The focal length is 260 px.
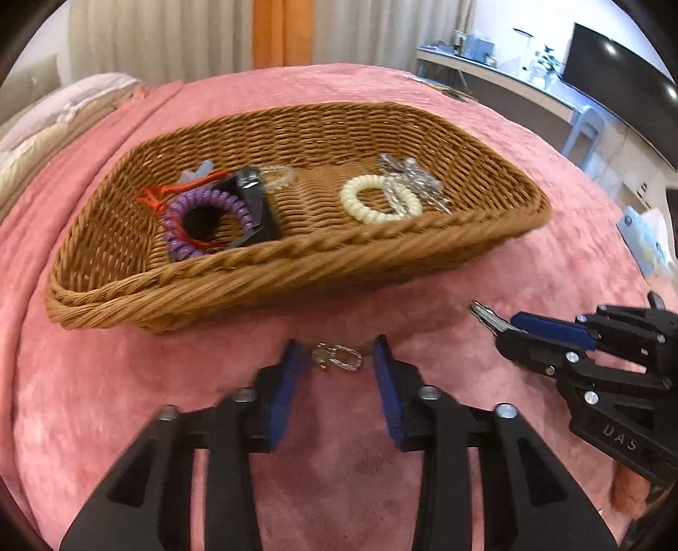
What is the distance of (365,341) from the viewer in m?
0.127

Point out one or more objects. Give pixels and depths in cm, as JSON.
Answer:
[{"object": "small silver clasp", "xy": [339, 356], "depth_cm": 12.1}]

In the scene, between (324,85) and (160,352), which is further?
(324,85)

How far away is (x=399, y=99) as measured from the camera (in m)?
0.461

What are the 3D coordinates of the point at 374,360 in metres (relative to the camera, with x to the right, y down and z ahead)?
(0.016, 0.035, 0.111)

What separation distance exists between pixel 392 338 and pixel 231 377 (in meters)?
0.082

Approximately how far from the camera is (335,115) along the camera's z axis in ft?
0.666

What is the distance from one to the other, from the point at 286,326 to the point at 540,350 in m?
0.134

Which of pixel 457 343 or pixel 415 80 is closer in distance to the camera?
pixel 457 343

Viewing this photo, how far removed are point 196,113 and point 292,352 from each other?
536mm

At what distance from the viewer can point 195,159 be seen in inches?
7.21

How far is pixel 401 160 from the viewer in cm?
23.5

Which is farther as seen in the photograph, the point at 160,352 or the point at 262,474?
the point at 160,352

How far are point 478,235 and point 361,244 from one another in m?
0.051

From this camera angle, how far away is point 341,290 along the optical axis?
0.145 m

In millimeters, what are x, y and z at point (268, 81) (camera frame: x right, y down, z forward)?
(-216, -606, 603)

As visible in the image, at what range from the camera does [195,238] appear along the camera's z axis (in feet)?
0.392

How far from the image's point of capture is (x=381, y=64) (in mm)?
1480
